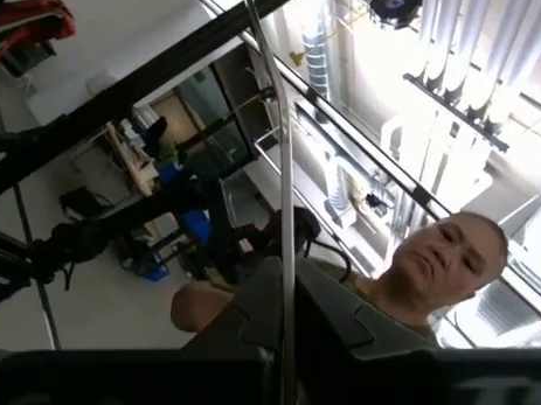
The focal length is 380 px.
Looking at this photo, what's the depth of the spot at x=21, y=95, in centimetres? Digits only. 404.8
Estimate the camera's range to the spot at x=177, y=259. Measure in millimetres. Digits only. 4947
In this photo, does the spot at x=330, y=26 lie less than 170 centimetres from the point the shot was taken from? No.
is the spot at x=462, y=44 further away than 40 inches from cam Yes.
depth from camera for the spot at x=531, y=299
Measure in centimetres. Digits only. 247.7
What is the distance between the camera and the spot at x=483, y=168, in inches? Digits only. 110.8
